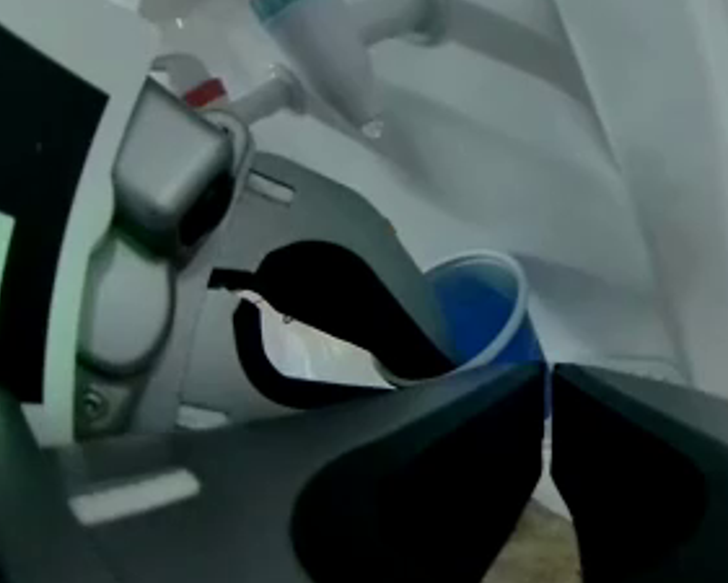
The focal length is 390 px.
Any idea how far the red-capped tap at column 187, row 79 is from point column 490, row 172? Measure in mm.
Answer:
A straight line from the red-capped tap at column 187, row 79 to point column 490, row 172 would be 152 mm long.
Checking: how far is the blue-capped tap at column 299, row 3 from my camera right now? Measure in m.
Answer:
From the viewpoint of this photo, the blue-capped tap at column 299, row 3 is 0.089 m away.
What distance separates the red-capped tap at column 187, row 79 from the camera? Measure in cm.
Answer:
The red-capped tap at column 187, row 79 lies at roughly 18.1 cm from the camera.
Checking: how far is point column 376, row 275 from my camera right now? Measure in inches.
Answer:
Point column 376, row 275 lies at roughly 5.3 in from the camera.
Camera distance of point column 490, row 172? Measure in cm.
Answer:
From the lens, point column 490, row 172 is about 14.6 cm away.
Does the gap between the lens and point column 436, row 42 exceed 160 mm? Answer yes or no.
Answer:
No
